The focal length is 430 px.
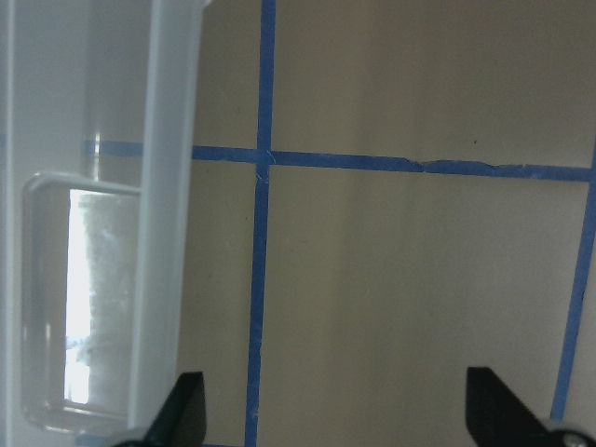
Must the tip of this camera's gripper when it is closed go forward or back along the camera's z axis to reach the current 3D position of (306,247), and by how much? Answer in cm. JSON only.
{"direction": "forward", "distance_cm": 16.4}

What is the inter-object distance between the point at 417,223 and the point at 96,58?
0.259 metres

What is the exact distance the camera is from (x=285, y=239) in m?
0.323

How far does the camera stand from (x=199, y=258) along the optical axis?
0.328 metres

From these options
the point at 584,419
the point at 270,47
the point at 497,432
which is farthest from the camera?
the point at 584,419

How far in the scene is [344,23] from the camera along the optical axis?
0.975 ft

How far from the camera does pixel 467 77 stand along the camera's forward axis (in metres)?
0.300

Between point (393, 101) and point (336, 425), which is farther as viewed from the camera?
point (336, 425)

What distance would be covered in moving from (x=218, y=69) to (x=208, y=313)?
7.13 inches

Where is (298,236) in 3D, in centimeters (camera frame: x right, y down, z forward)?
(-0.1, 0.9, 32.3)

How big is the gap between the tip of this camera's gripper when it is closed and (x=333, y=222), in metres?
0.171

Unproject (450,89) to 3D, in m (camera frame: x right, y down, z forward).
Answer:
(0.105, -0.093, 0.302)

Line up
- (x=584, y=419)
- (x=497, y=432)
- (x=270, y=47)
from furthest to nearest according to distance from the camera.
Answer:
1. (x=584, y=419)
2. (x=270, y=47)
3. (x=497, y=432)

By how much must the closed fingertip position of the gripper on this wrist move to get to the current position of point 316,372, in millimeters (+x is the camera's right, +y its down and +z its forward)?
(1, 60, 180)

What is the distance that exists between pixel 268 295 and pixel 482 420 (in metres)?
0.215

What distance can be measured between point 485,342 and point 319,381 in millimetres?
131

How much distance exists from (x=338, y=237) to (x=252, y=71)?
13.3 cm

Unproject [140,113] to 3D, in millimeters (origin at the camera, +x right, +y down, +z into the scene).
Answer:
(-115, -80, 312)

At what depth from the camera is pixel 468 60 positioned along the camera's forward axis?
29.8 cm

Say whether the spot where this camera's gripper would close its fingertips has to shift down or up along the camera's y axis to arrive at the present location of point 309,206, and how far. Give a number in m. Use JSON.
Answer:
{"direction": "up", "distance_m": 0.070}

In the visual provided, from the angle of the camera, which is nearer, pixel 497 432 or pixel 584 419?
pixel 497 432

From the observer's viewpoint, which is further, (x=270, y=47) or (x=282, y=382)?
(x=282, y=382)

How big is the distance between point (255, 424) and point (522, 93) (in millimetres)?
320

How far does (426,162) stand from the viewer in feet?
1.018

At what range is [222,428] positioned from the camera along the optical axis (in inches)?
13.83

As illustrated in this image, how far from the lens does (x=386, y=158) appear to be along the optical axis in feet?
1.020

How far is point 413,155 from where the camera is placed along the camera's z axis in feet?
1.017
